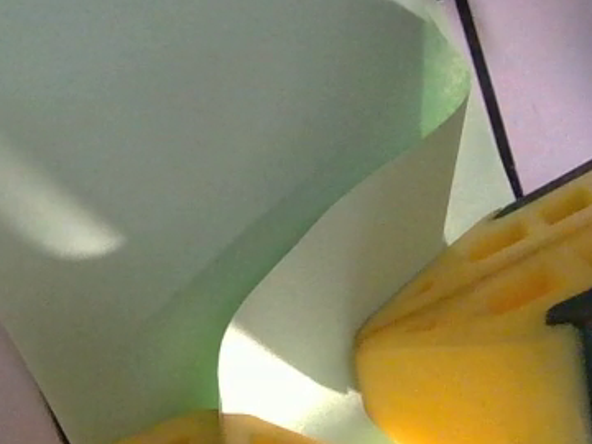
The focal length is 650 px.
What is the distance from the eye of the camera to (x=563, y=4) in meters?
0.15

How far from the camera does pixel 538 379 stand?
0.269 feet

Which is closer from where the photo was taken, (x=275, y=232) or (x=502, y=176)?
(x=275, y=232)

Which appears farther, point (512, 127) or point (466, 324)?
point (512, 127)

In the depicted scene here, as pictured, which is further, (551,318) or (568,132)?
(568,132)

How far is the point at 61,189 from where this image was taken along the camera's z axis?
0.08 meters

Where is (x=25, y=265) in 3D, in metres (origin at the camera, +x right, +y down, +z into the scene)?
(-0.035, 0.006, 0.080)

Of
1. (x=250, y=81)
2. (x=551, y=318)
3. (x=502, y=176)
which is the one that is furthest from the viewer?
(x=502, y=176)

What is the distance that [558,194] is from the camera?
11.6 cm

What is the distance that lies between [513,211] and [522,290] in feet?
0.09

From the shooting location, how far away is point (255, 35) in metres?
0.10

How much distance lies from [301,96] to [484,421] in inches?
2.20

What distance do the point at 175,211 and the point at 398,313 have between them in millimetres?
41

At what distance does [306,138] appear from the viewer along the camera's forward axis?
109 millimetres

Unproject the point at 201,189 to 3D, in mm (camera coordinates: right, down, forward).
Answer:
(-14, -5, 96)

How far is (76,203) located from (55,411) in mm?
28

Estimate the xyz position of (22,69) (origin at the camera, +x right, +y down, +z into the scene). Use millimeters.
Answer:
(-36, -20, 81)

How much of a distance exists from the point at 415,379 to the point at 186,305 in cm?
3.5

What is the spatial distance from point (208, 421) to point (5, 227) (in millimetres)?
37

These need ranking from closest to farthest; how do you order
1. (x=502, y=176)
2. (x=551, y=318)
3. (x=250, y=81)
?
(x=551, y=318), (x=250, y=81), (x=502, y=176)

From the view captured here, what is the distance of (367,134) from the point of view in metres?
0.12

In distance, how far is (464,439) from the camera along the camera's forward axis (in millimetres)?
95

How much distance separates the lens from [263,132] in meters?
0.10
